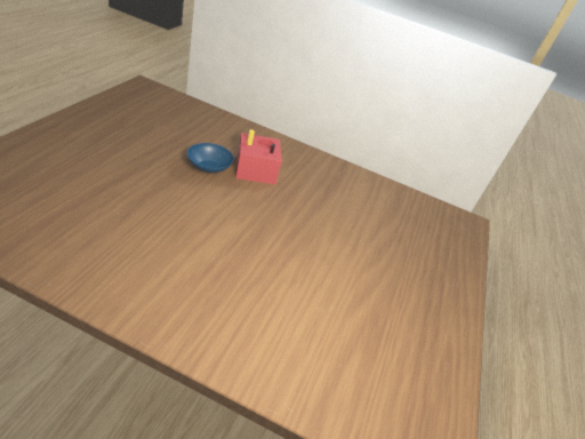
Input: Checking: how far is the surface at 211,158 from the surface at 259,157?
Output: roughly 13 cm
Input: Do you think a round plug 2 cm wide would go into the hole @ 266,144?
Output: yes
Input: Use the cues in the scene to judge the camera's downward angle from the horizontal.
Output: roughly 38°
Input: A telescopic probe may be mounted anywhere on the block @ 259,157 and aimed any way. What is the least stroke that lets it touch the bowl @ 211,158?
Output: roughly 1 cm
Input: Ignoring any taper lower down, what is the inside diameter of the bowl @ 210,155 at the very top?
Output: roughly 10 cm
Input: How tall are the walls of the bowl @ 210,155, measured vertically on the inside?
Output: roughly 3 cm
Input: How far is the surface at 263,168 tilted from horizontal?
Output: roughly 90°
